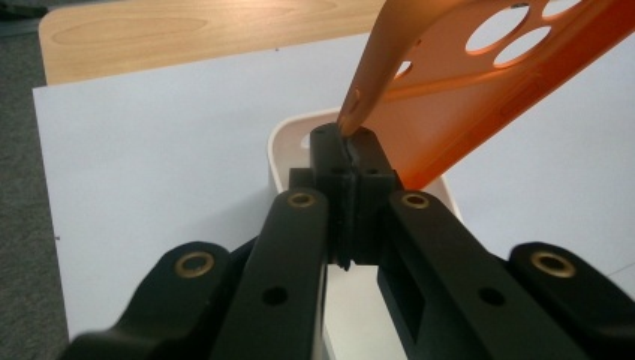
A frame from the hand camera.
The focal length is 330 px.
<question>Which is the closer of the two, the spot at [547, 147] or the spot at [27, 162]?</question>
<answer>the spot at [547, 147]</answer>
<question>Check which of the spot at [511, 219] and the spot at [450, 234] is farther from the camera.</question>
<answer>the spot at [511, 219]</answer>
<question>Work out which of the spot at [538, 170] and the spot at [66, 293] is closer to the camera.</question>
<answer>the spot at [66, 293]</answer>
<question>what is distance of the spot at [599, 249] to the camera
Give it in cm.</question>
<answer>30.2 cm</answer>
<question>What distance is there between the spot at [450, 234] and the spot at [66, 293] in cm?</question>
<answer>25.6 cm</answer>
